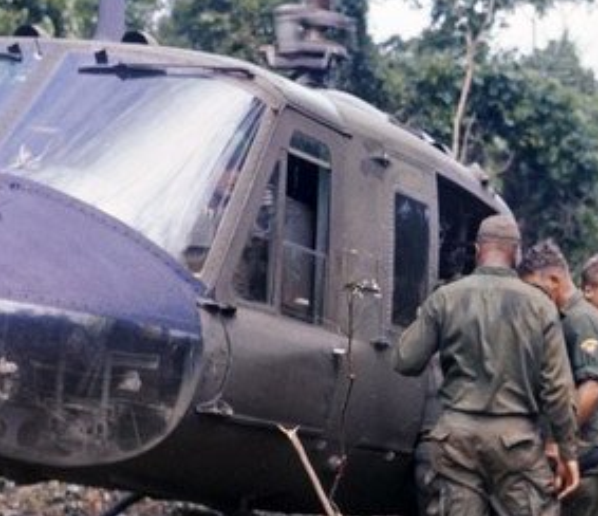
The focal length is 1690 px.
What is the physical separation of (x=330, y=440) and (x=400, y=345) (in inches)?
19.0

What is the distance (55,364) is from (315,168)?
1.72 meters

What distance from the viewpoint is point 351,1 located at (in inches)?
749

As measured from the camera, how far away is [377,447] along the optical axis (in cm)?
725

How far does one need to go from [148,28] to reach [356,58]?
262cm

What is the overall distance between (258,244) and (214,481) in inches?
36.6

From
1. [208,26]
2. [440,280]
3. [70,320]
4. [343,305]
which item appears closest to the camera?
[70,320]

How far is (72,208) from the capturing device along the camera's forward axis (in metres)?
6.17

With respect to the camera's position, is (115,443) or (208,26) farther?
(208,26)

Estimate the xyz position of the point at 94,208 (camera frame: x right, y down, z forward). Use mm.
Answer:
(-745, -180, 6200)

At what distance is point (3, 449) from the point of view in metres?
5.82

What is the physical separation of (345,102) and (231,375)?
1.97m

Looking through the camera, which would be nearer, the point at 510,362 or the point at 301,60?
the point at 510,362

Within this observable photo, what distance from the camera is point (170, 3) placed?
20.5m

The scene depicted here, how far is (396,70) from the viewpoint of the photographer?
717 inches

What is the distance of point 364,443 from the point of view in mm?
7130

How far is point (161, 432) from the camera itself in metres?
5.92

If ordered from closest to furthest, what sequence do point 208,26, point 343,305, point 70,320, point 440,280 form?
point 70,320 < point 343,305 < point 440,280 < point 208,26

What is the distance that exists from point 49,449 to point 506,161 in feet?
43.2

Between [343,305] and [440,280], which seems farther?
[440,280]

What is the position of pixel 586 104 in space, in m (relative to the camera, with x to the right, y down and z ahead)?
(3.24, -1.73, 19.01)

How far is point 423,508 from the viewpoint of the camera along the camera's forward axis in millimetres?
7443

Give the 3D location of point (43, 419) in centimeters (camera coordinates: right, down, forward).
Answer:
(-87, 55, 581)
